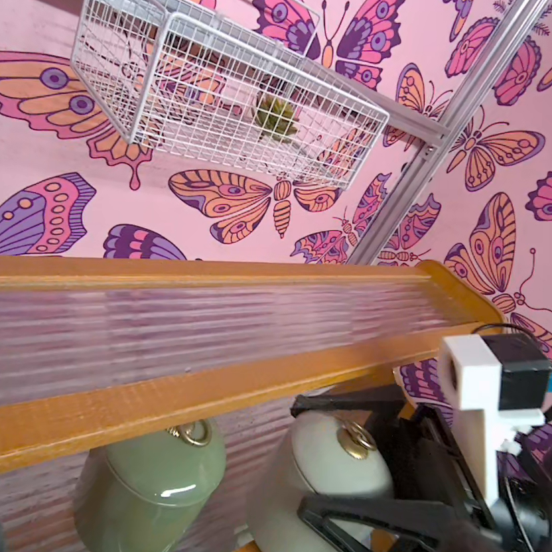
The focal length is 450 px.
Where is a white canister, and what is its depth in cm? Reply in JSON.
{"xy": [327, 460], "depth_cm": 27.2}
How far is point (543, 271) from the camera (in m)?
0.71
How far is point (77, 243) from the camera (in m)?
0.57
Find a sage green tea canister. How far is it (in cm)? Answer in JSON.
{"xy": [150, 479], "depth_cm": 23.1}
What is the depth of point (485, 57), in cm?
74.2
